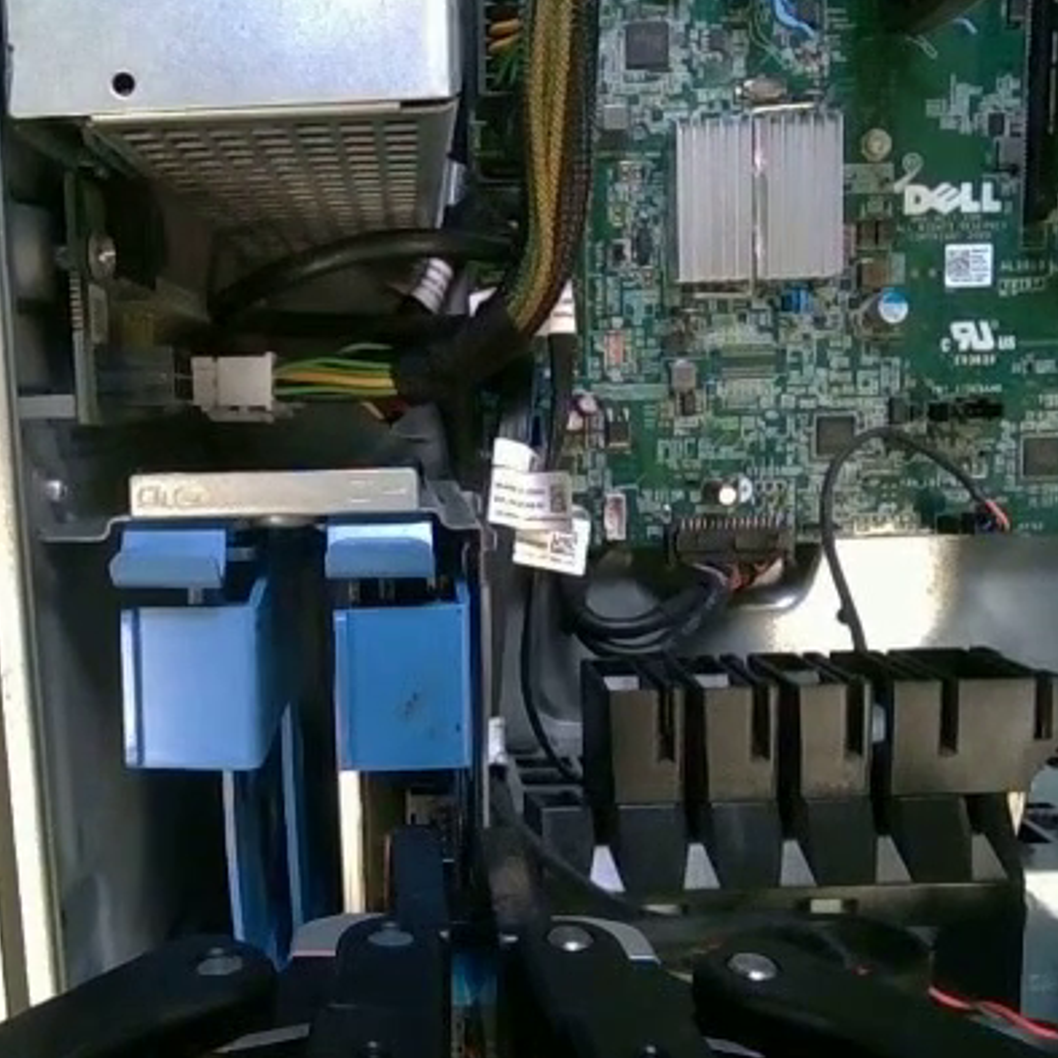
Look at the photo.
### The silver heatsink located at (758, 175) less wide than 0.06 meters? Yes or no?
Yes

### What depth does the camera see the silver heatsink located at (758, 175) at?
Roughly 0.281 meters

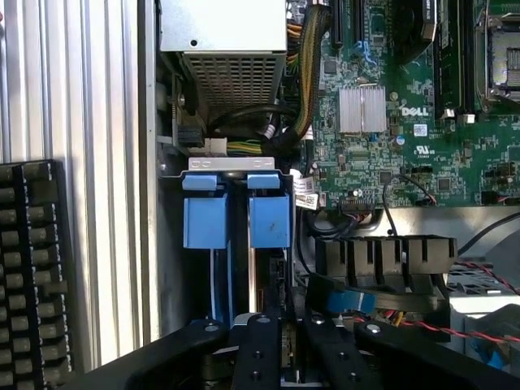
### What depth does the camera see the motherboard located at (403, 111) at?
Roughly 0.310 meters

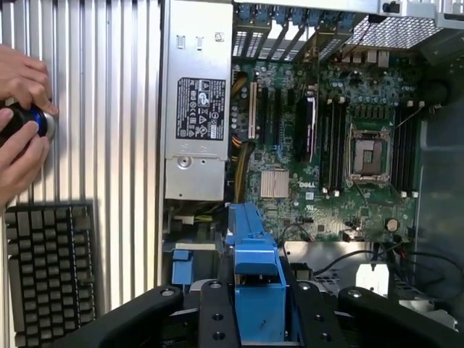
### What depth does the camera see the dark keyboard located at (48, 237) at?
Roughly 0.431 meters

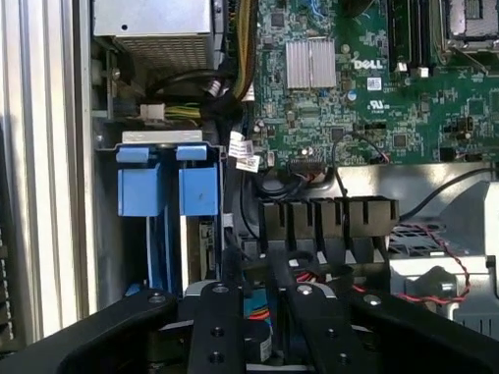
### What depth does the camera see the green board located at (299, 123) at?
Roughly 0.357 meters

